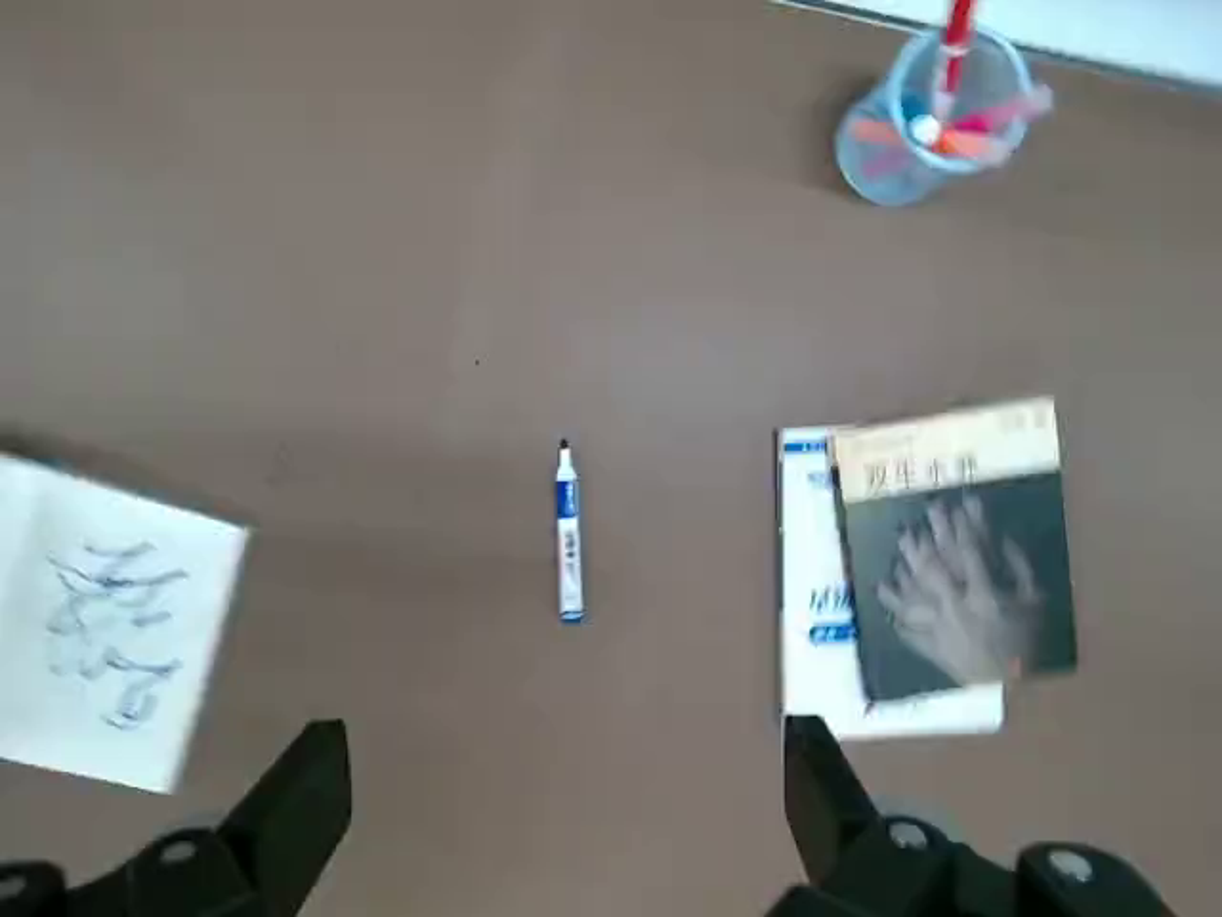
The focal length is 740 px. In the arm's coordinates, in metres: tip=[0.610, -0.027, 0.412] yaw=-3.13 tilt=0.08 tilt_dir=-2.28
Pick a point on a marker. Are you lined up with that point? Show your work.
Marker: pixel (566, 476)
Spot straight below the gripper: (575, 507)
Error right in the image ≈ -0.007 m
Error up in the image ≈ 0.023 m
Image right, in the arm's axes = (cos(yaw), sin(yaw)) = (cos(-3.13), sin(-3.13)) = (-1.000, -0.012)
Image up, in the arm's axes = (-sin(yaw), cos(yaw)) = (0.012, -1.000)
Move = error right * image right + error up * image up = -0.007 * (-1.000, -0.012) + 0.023 * (0.012, -1.000) = (0.007, -0.023) m
Goal = tip + move = (0.610, -0.027) + (0.007, -0.023) = (0.617, -0.050) m
Distance to move = sqrt(0.007^2 + (-0.023)^2) = 0.024 m
Lined up (within 0.02 m)? 0.024 >= 0.02, so no
